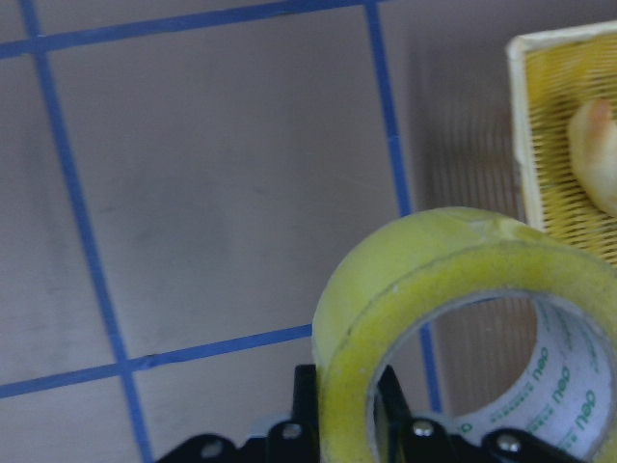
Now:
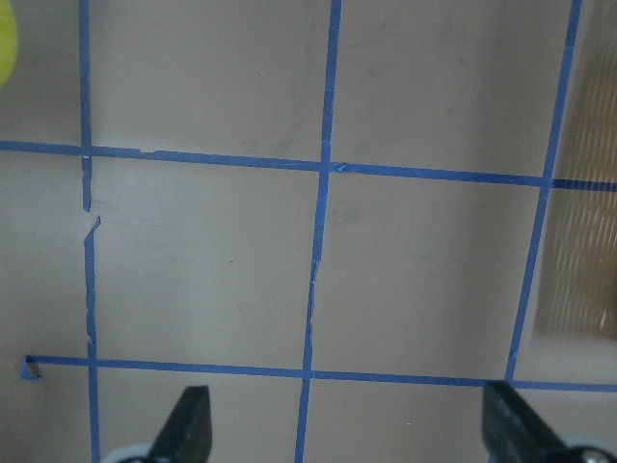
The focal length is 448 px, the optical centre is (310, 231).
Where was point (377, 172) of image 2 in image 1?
[251, 343]
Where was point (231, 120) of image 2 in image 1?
[38, 328]
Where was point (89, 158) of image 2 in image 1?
out of view
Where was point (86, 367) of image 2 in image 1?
out of view
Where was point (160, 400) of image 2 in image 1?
out of view
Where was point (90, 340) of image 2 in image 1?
out of view
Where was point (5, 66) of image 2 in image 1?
out of view
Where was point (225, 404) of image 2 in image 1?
out of view
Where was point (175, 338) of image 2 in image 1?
out of view
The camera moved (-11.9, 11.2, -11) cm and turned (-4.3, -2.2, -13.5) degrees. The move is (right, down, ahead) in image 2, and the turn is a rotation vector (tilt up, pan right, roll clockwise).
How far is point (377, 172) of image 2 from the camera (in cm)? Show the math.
Match in image 1: (251, 343)
Lens distortion: small
Without the rotation = (251, 343) rotated by (4.3, 2.2, 13.5) degrees = (249, 293)
Shift in x = 249 - 377 = -128 px
Pixels from centre = 249 - 310 = -61 px
Depth = (focal length * move right - pixels from centre * move ahead) / shift = (448 * (-11.9) - (-61) * (-11)) / (-128) = (-5331.2 - 671) / (-128) = -6002.2 / (-128) = 46.9 cm
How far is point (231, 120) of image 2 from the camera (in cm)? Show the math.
Match in image 1: (38, 328)
Lens distortion: small
Without the rotation = (38, 328) rotated by (4.3, 2.2, 13.5) degrees = (52, 230)
Shift in x = 52 - 231 = -179 px
Pixels from centre = 52 - 310 = -258 px
Depth = (focal length * move right - pixels from centre * move ahead) / shift = (448 * (-11.9) - (-258) * (-11)) / (-179) = (-5331.2 - 2838) / (-179) = -8169.2 / (-179) = 45.6 cm
